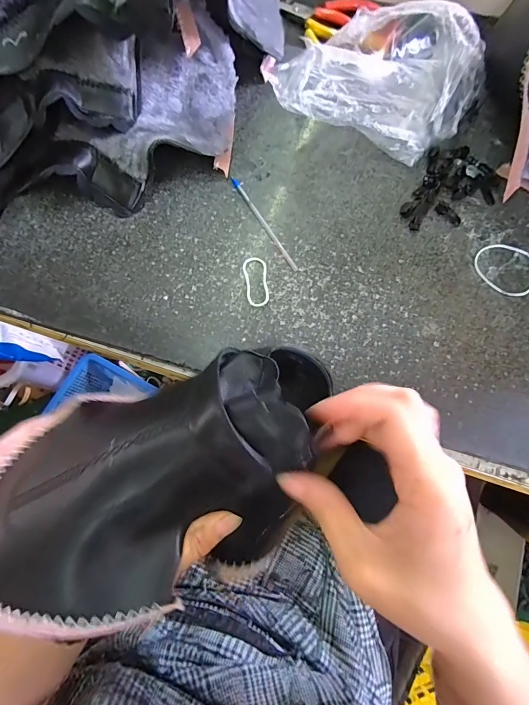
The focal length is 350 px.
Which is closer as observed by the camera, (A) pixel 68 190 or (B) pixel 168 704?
(B) pixel 168 704

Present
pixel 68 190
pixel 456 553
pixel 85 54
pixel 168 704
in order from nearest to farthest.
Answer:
pixel 456 553 → pixel 168 704 → pixel 85 54 → pixel 68 190

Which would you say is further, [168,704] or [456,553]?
[168,704]

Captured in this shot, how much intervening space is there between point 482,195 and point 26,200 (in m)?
0.462

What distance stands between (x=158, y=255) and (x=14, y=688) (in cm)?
34.9

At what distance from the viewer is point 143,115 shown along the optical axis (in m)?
0.346

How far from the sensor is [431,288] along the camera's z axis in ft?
1.063

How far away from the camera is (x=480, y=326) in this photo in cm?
31.2

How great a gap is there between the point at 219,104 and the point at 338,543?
418 mm

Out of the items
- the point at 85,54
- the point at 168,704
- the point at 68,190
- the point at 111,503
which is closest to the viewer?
the point at 111,503

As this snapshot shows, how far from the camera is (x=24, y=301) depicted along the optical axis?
33.5 centimetres

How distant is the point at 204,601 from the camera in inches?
13.81

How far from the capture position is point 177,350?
31.3cm

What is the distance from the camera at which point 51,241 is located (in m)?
0.350

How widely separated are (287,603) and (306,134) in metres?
0.494

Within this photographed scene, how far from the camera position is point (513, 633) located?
7.25 inches

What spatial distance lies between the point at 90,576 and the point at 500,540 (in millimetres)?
828

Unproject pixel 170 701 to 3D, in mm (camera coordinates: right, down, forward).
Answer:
(-69, 257, 260)

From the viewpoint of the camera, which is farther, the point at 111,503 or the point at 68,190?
the point at 68,190

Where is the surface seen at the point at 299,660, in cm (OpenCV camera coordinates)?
(3.2, 28.4, 32.5)

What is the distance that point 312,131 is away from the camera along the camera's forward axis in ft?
1.240

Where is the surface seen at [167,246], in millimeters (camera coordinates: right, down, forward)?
(-94, -103, 343)

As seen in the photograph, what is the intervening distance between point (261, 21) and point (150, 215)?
0.812ft
